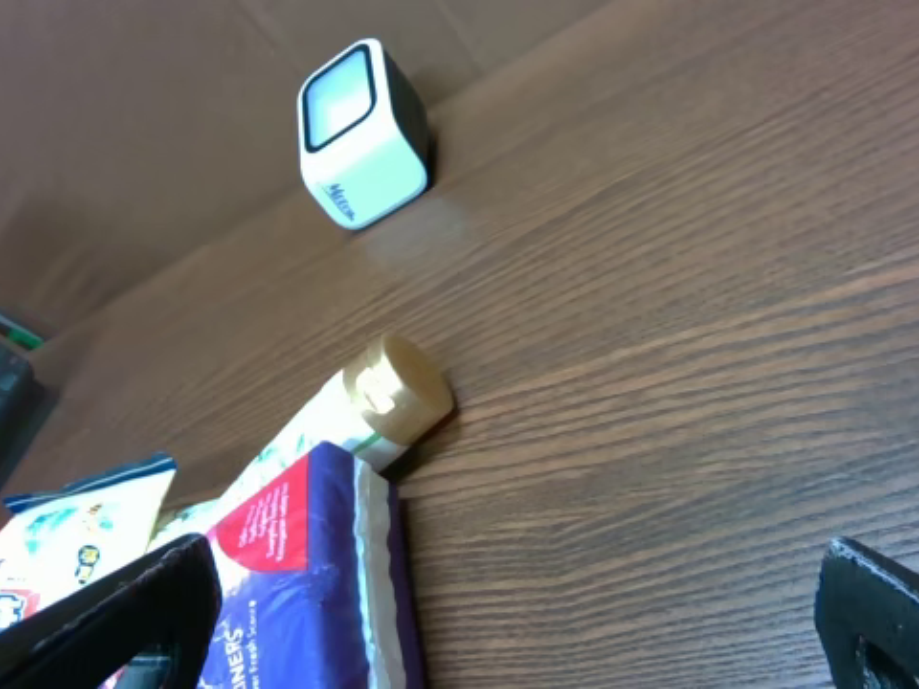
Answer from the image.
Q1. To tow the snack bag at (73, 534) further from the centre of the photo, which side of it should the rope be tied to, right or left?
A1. left

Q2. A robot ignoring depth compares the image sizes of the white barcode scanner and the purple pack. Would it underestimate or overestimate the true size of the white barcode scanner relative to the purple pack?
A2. underestimate

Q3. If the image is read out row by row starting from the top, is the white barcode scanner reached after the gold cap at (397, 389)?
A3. no

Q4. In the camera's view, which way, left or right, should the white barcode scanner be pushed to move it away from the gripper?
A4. left

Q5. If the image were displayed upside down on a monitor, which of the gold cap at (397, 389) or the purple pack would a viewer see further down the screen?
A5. the gold cap

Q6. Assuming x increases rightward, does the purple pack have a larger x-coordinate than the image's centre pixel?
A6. no

